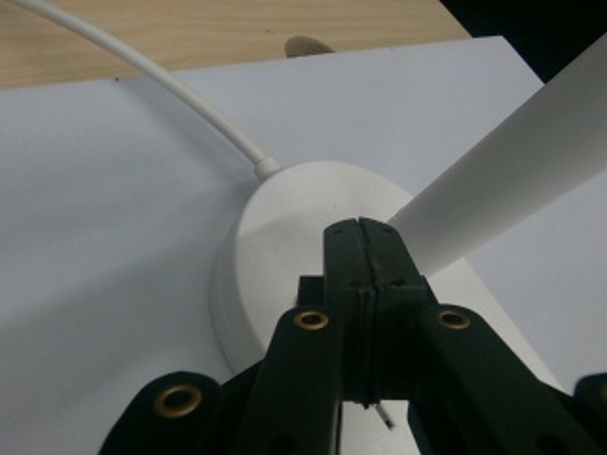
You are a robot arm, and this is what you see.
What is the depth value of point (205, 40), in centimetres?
25 centimetres
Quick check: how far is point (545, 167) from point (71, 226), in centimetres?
14 centimetres
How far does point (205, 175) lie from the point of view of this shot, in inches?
7 inches
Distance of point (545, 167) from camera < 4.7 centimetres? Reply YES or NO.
NO
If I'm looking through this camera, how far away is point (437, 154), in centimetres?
26 centimetres
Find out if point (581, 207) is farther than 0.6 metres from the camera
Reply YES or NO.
NO
